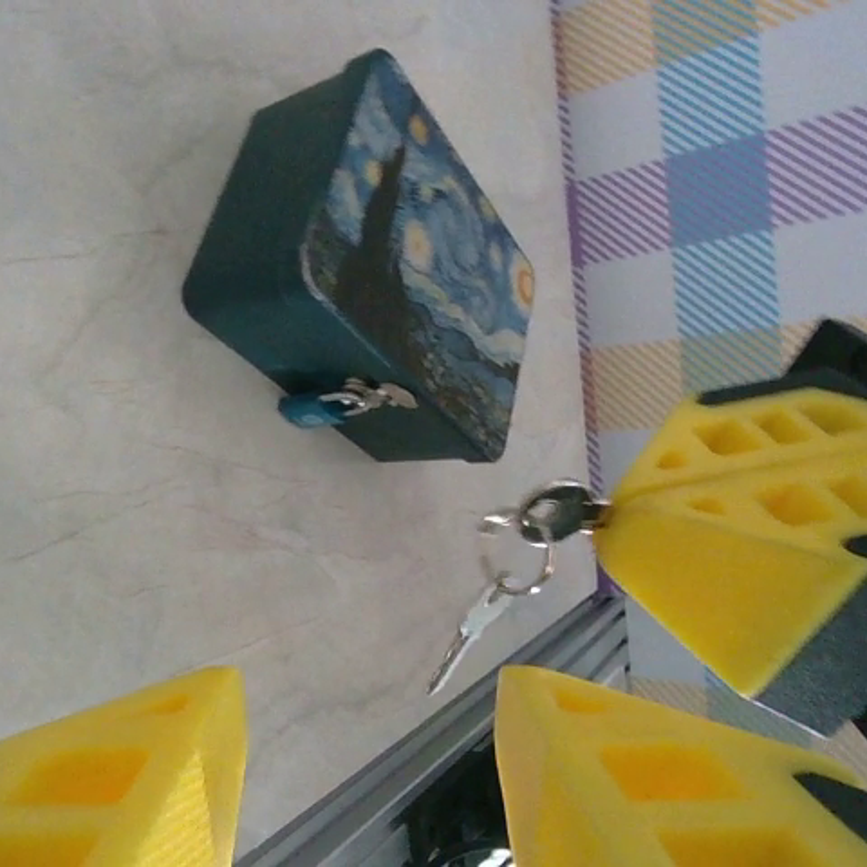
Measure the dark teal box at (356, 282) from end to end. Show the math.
Actual size ~ 19.6 cm
Endpoints: (251, 125), (475, 460)
Apparent size = sqrt((475 - 251)**2 + (460 - 125)**2) = 403 px
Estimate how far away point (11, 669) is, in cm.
24.1
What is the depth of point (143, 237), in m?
0.293
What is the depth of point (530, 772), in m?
0.076
